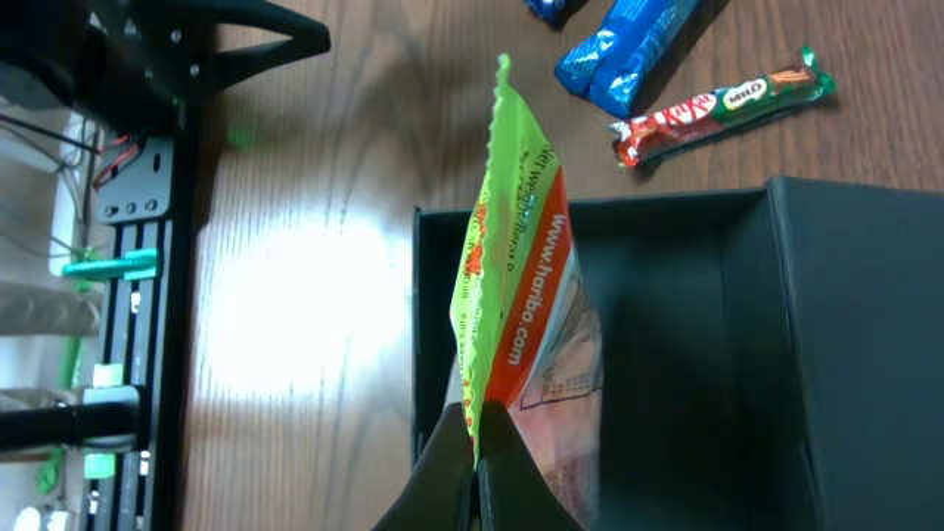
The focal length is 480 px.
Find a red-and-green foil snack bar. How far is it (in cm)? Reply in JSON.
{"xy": [664, 132], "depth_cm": 30.0}
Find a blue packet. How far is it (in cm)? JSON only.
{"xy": [605, 67], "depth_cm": 31.3}
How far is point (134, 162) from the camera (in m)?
0.376
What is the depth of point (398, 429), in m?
0.323
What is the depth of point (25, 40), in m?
0.275
